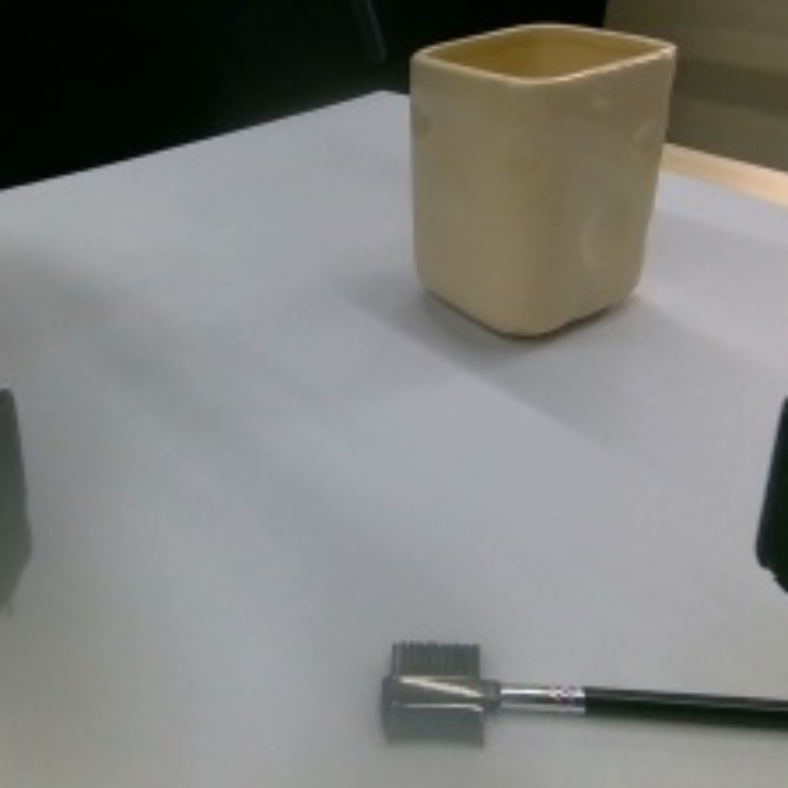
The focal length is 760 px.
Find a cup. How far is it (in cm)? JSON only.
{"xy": [537, 169], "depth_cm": 27.8}
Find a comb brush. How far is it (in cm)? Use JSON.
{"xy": [632, 702], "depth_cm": 18.4}
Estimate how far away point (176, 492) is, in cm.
26.7
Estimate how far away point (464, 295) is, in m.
0.333
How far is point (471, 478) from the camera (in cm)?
25.9
